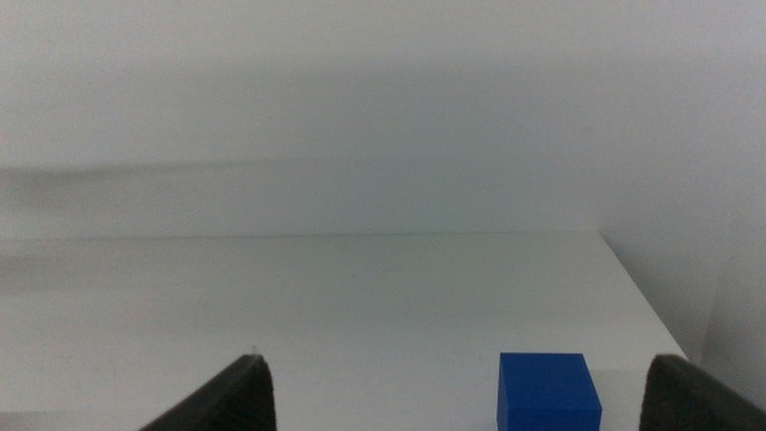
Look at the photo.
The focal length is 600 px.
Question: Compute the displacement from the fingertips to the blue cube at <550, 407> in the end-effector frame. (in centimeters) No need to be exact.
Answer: right 6; down 11; forward 16

